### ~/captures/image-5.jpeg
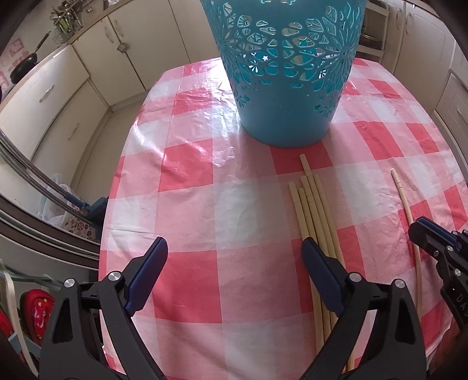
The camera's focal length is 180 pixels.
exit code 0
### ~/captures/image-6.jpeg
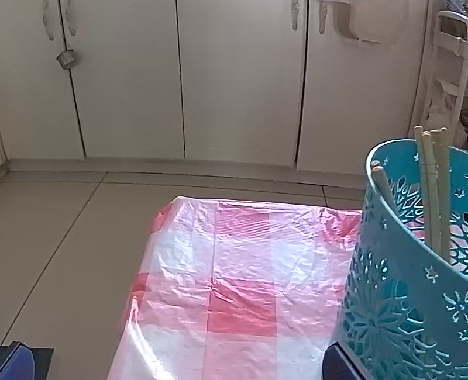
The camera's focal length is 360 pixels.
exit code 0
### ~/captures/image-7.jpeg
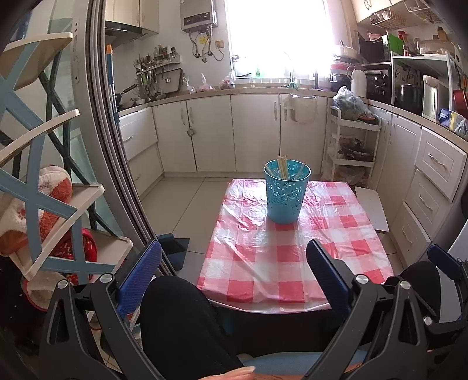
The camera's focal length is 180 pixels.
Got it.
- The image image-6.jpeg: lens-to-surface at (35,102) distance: 1110 millimetres.
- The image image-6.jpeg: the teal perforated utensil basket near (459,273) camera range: 108 millimetres.
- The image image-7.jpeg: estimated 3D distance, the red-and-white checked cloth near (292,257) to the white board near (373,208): 687 millimetres.
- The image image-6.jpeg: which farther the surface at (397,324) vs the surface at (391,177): The surface at (391,177).
